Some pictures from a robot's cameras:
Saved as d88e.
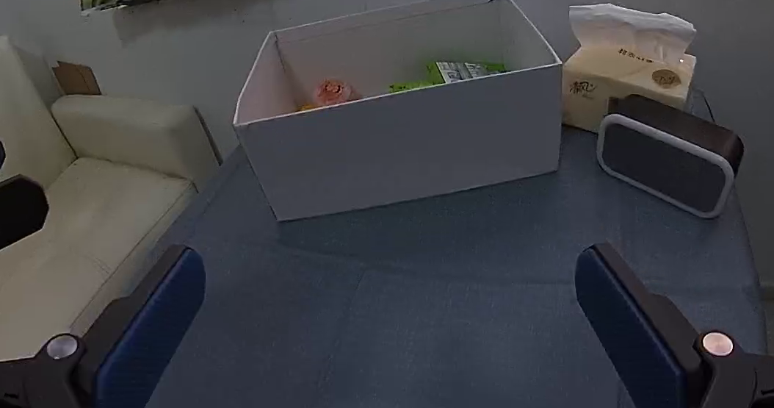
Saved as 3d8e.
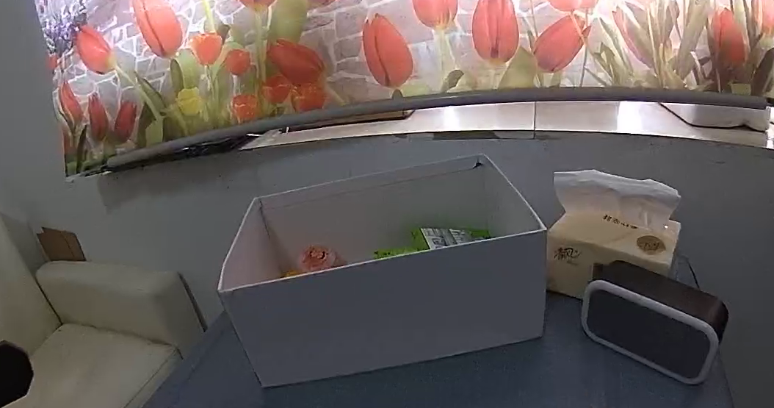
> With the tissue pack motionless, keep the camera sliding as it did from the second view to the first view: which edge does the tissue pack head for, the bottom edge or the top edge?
the top edge
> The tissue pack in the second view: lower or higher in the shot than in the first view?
lower
